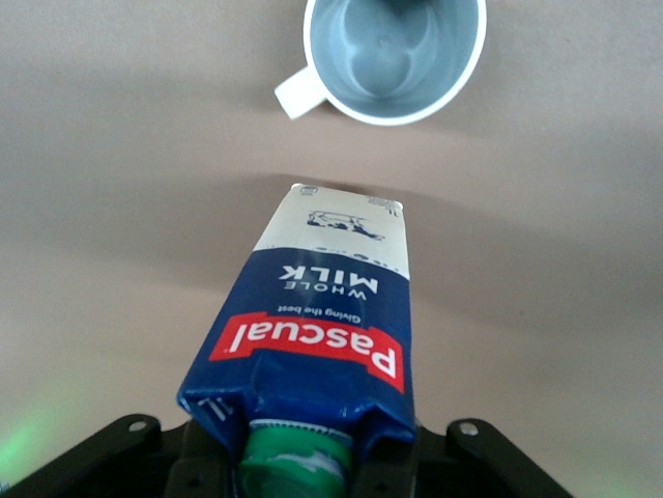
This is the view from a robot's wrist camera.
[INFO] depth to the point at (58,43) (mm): 283
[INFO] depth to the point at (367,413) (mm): 107
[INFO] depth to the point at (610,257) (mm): 325
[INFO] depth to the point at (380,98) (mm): 283
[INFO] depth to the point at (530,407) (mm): 400
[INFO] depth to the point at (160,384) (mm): 419
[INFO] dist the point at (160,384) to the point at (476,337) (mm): 323
